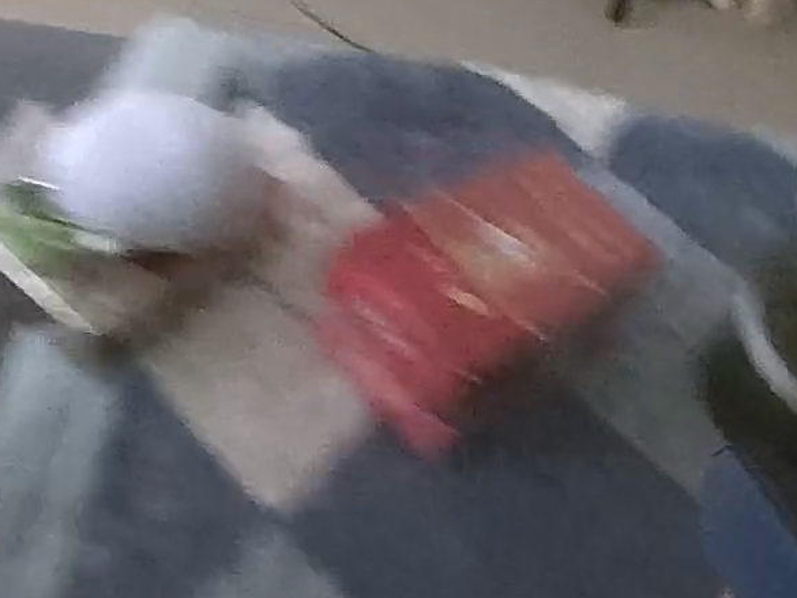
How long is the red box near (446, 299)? 8.5 cm.
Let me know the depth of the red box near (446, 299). 19.5 cm.
